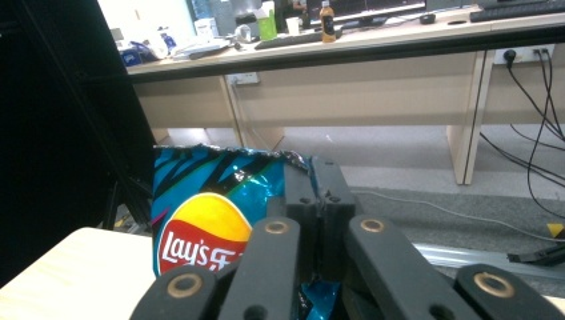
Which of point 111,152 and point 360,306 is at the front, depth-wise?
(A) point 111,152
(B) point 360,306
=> (B)
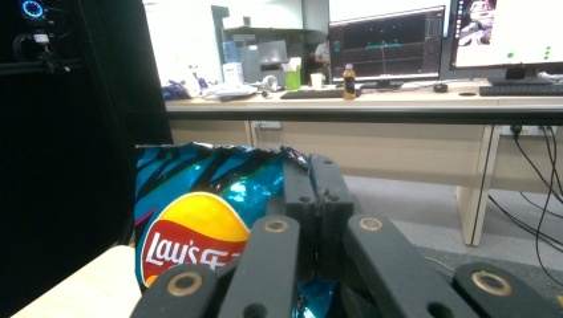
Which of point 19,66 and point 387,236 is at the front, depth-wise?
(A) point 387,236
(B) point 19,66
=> (A)
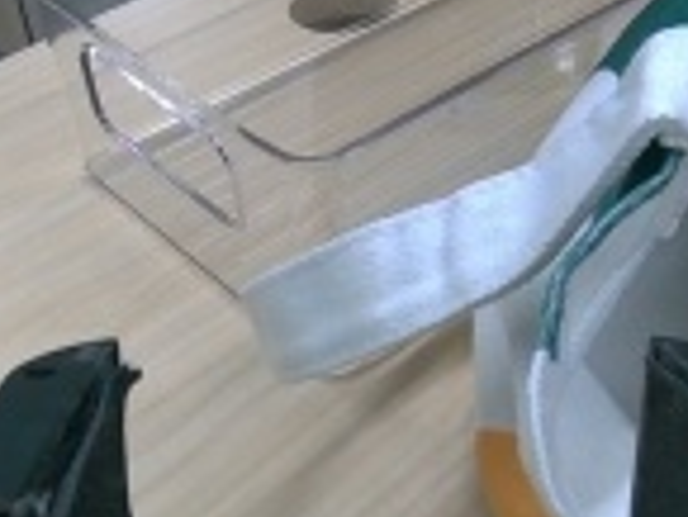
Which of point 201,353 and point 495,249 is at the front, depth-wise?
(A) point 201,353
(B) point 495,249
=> (B)
